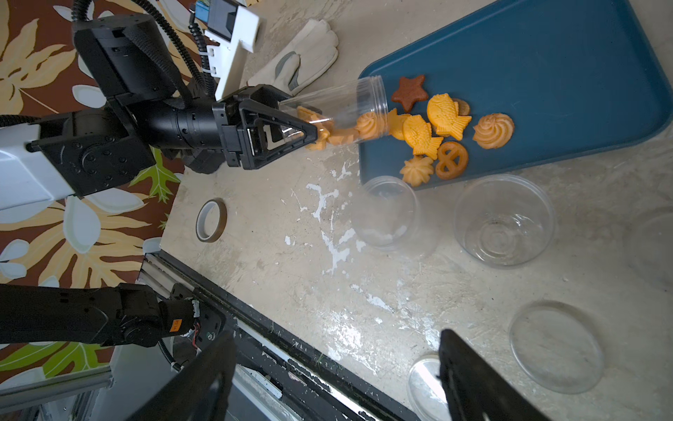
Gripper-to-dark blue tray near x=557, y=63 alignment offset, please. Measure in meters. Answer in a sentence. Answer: Aiming the tool tip at the dark blue tray near x=557, y=63 without moving forward requires 0.251 metres right and 0.107 metres up.
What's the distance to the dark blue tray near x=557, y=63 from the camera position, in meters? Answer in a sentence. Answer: The camera sees the dark blue tray near x=557, y=63 at a depth of 0.269 metres.
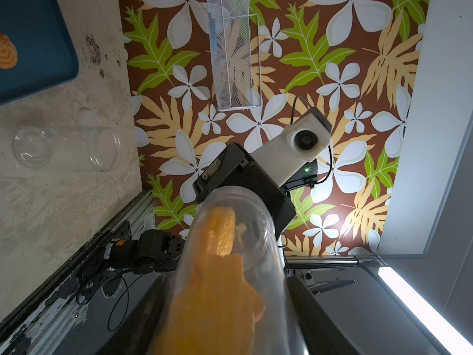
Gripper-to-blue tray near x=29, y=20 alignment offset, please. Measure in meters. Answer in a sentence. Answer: Aiming the tool tip at the blue tray near x=29, y=20 without moving forward requires 0.295 metres left and 0.148 metres up.
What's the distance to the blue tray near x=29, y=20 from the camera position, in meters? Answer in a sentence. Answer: The camera sees the blue tray near x=29, y=20 at a depth of 0.294 metres.
